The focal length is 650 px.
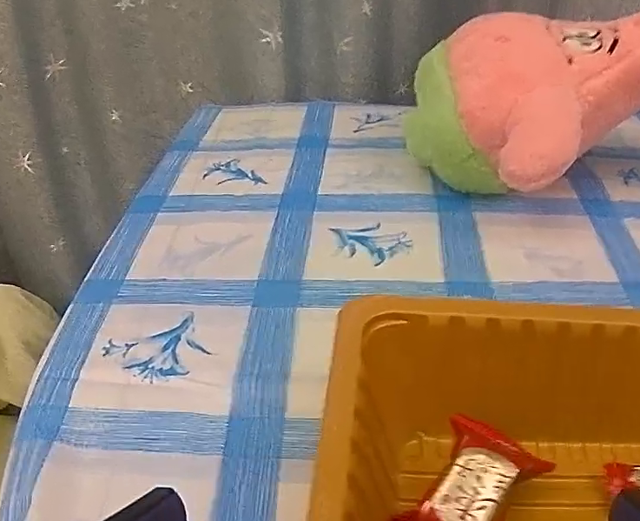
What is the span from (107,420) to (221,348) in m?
0.077

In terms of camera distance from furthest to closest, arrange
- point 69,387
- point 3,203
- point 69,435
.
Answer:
point 3,203 → point 69,387 → point 69,435

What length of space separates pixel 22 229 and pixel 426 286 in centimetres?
62.6

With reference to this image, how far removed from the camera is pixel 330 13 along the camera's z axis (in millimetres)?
663

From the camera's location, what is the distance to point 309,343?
361mm

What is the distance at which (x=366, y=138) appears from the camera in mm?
584

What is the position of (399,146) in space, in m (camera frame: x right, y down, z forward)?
(0.068, -0.102, 0.568)

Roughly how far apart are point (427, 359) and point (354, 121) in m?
0.380

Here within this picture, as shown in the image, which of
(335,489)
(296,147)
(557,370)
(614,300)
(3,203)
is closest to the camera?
(335,489)

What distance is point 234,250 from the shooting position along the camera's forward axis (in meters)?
0.444

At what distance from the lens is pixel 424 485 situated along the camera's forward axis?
278 mm

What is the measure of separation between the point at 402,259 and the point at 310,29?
362 millimetres

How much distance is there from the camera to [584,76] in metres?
0.434

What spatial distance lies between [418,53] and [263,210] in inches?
12.52

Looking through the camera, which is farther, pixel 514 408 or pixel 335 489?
pixel 514 408

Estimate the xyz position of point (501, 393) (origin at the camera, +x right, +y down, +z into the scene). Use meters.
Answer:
(0.083, 0.061, 0.286)

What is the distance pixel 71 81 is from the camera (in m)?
0.718

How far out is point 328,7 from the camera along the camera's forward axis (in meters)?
0.659

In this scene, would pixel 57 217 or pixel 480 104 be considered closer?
pixel 480 104

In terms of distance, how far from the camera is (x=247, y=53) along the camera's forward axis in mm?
681

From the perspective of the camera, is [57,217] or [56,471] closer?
[56,471]

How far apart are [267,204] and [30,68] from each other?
1.345ft

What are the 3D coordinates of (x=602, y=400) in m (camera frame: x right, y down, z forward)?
(0.133, 0.065, 0.281)
